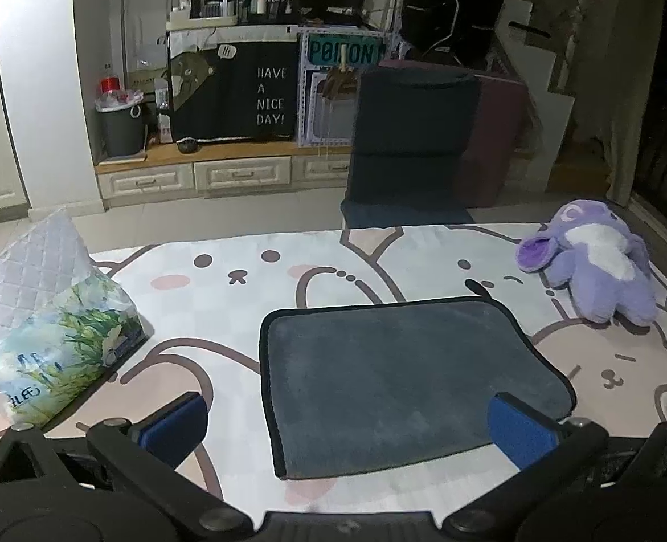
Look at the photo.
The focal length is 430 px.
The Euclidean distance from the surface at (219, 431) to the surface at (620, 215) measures 9.9 ft.
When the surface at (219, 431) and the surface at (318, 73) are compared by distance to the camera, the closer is the surface at (219, 431).
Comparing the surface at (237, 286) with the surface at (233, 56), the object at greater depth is the surface at (233, 56).
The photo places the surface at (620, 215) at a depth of 8.1 ft.
